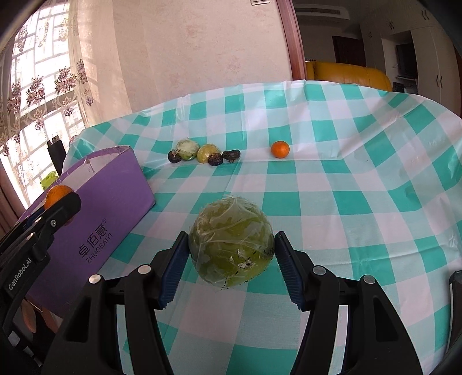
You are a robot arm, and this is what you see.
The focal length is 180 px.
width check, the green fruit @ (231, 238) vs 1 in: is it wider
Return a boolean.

true

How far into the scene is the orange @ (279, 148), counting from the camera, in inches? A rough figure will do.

about 14 in

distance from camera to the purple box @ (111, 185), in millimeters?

about 221 mm

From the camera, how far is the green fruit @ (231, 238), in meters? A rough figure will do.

about 0.10 m

